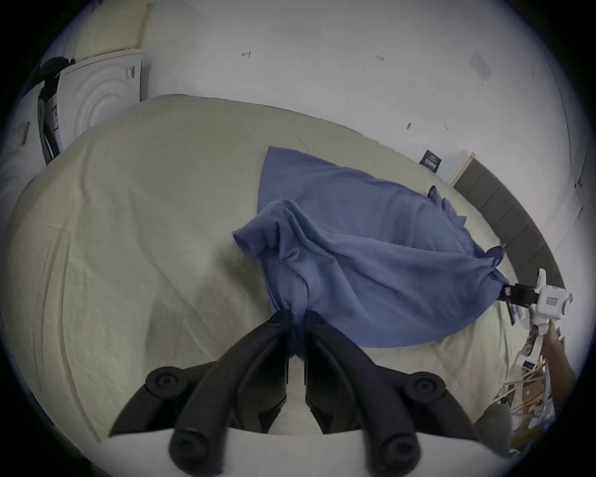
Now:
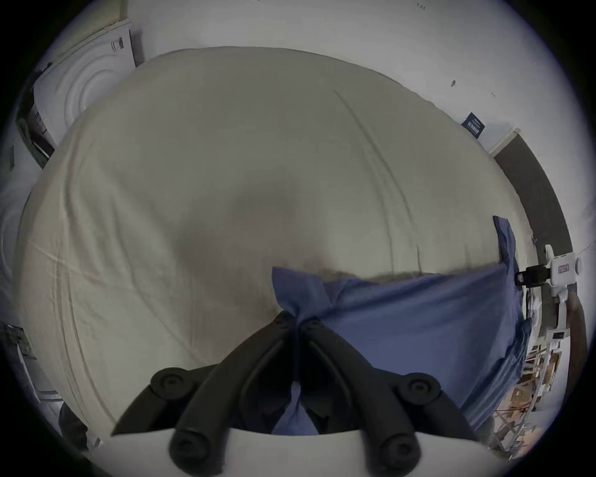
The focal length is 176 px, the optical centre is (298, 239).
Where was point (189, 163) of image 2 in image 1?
[197, 178]
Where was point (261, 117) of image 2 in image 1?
[248, 156]
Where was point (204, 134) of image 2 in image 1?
[207, 162]
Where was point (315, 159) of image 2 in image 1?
[285, 183]
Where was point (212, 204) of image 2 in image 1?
[213, 203]
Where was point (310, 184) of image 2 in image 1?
[281, 197]
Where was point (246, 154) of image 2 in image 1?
[238, 177]
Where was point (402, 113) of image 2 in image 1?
[357, 156]
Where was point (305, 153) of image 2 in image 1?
[278, 180]
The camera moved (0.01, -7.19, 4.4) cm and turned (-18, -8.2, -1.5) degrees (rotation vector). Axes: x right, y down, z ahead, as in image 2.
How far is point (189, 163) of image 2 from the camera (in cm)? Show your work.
Match in image 1: (197, 178)
Lens distortion: too large to triangulate
Depth by eye ≈ 13.6 cm
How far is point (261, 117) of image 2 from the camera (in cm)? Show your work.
Match in image 1: (248, 156)
Lens distortion: too large to triangulate
Depth by eye ≈ 17.6 cm
